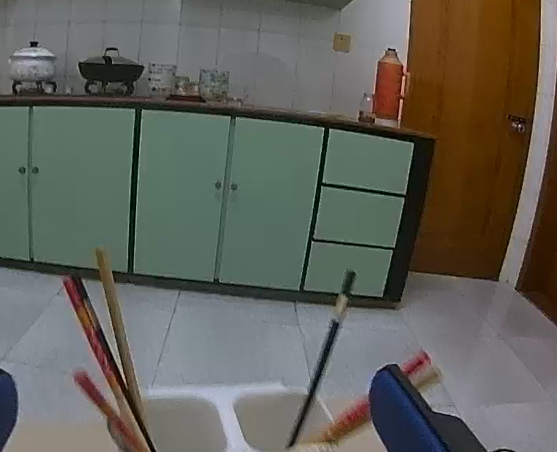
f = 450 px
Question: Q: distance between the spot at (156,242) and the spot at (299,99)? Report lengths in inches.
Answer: Looks like 39.8 in.

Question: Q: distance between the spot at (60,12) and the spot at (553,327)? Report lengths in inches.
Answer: Looks like 120.6 in.

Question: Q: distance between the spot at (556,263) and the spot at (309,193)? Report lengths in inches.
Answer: Looks like 66.0 in.

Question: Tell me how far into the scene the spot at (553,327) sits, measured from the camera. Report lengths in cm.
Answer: 202.9 cm, roughly.

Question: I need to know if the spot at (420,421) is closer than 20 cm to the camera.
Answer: yes

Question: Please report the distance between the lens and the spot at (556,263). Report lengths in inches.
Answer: It's roughly 90.3 in from the lens.

